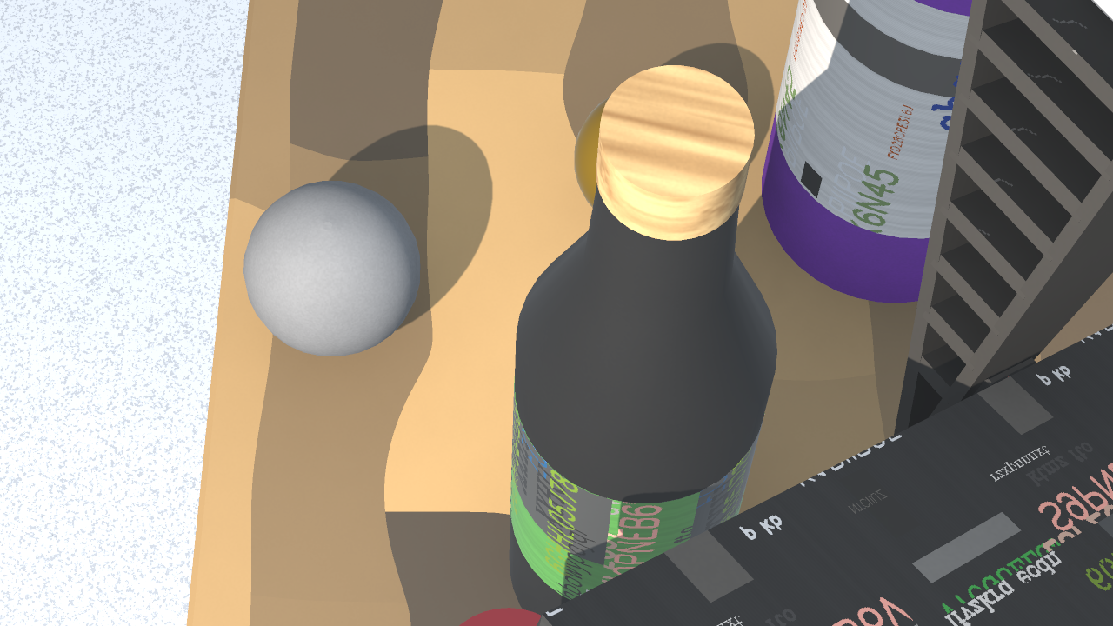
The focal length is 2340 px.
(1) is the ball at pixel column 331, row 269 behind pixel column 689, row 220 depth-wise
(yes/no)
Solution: yes
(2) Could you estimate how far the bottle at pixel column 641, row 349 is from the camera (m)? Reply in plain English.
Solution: The bottle at pixel column 641, row 349 has a depth from the camera of 0.498 m.
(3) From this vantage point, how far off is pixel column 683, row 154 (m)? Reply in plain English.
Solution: Looking through the camera, pixel column 683, row 154 is about 0.450 m away.
